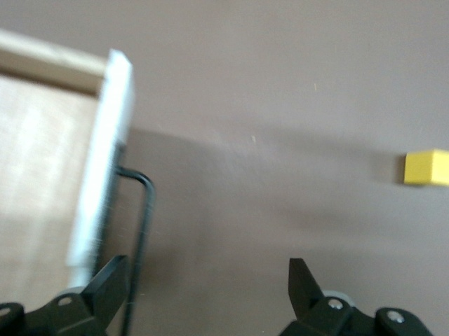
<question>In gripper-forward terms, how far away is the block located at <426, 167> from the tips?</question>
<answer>0.263 m.</answer>
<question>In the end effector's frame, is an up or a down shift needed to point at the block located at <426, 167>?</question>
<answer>Up.</answer>
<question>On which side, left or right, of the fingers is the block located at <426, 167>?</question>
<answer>Right.</answer>
